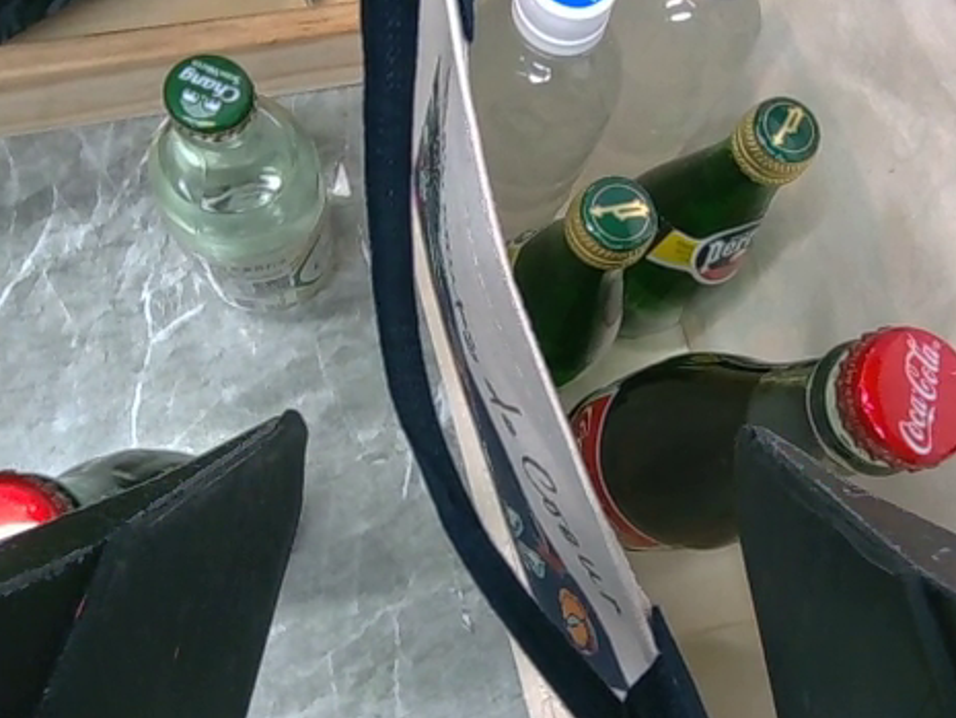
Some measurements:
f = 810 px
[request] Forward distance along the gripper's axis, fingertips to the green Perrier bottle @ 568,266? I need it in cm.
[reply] roughly 11.7cm
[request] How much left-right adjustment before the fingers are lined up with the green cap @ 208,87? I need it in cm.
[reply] 10.3cm to the left
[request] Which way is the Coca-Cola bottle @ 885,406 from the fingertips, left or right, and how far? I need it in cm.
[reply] 6.8cm to the right
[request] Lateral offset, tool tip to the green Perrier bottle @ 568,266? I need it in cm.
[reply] 1.1cm to the right
